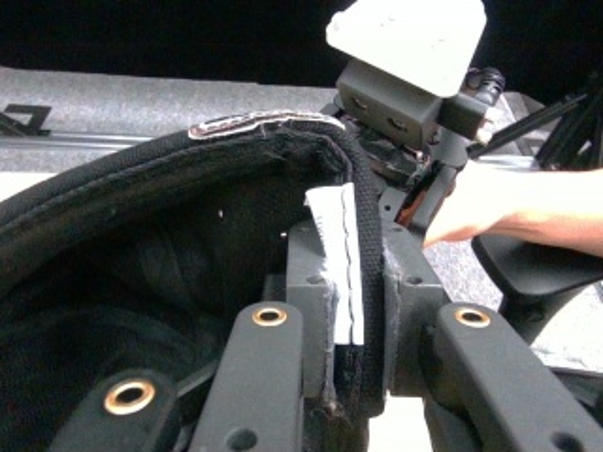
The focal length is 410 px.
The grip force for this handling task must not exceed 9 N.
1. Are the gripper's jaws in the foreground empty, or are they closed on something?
The jaws are closed on the edge of a fabric item.
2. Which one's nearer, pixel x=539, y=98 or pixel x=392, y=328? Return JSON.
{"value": "pixel x=392, y=328"}
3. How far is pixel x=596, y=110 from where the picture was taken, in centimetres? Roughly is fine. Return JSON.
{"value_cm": 113}
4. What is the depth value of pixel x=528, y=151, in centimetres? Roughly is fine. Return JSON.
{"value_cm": 144}
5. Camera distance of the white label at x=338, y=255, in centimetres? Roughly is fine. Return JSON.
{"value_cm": 9}
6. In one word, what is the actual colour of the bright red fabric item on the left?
Black
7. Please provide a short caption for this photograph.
Gripper jaws pinch the edge of a dark fabric item while a person's hand is visible at the right.
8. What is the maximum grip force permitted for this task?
The maximum permitted grip force is 9 N.
